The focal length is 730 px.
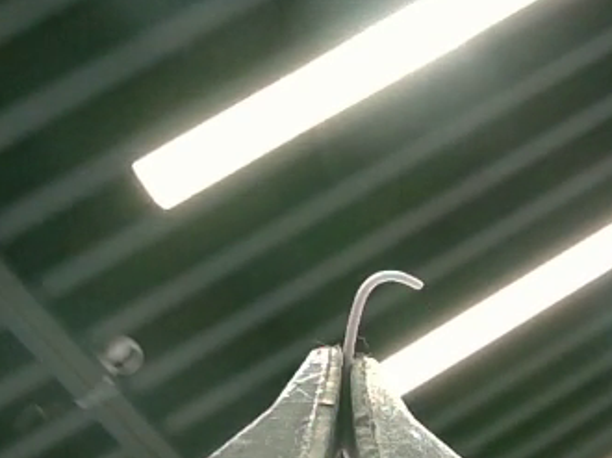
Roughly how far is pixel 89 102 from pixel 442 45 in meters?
0.690

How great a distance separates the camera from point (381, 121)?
1.576m

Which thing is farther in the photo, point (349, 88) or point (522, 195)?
point (522, 195)

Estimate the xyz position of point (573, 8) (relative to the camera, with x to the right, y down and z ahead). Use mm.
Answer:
(585, -480, 1577)

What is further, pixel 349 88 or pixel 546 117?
pixel 546 117

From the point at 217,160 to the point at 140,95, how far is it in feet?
0.648

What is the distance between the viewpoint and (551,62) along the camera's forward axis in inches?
62.83

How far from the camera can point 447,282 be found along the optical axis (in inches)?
69.42

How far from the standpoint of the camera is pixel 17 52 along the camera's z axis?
1.397 meters

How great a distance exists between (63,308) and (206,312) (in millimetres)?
301

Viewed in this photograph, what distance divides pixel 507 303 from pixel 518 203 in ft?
0.799

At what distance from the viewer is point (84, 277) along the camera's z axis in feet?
5.033

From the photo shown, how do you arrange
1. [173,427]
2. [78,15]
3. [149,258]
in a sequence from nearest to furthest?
[78,15] < [149,258] < [173,427]

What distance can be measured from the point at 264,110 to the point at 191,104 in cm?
15.6

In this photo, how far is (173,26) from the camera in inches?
55.27

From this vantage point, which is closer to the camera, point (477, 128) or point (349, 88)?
point (349, 88)

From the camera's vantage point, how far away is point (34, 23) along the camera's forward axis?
1380 millimetres

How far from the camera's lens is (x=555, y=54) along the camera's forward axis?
159.6 centimetres

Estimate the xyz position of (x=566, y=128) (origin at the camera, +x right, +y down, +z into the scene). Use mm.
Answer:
(603, -231, 1661)

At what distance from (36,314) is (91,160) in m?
0.348

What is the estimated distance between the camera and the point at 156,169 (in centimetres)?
141.4

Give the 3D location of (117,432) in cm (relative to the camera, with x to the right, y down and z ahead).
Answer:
(-42.1, 45.8, 163.3)

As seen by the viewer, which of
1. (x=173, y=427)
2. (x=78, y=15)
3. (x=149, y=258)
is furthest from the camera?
(x=173, y=427)
